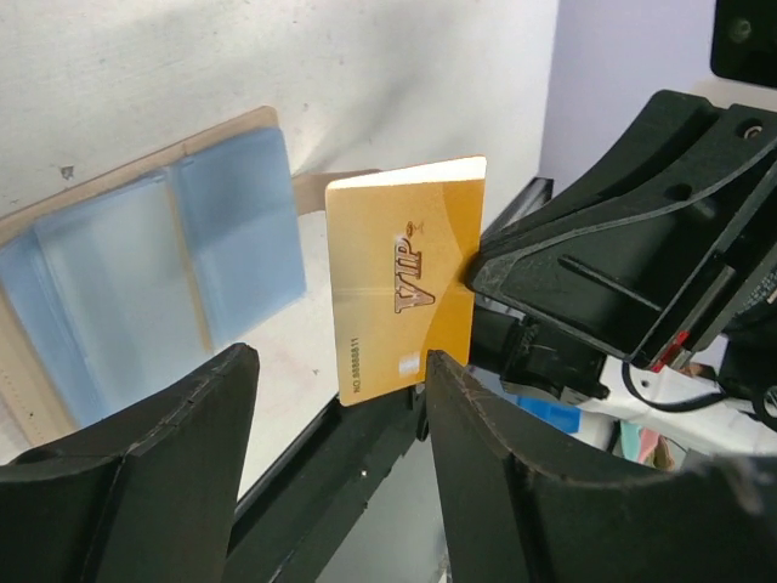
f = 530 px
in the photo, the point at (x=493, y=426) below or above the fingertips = below
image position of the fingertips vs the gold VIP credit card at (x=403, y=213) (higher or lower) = lower
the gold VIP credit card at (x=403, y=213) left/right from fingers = 1.9 centimeters right
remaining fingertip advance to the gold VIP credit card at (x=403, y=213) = 4.4 centimeters
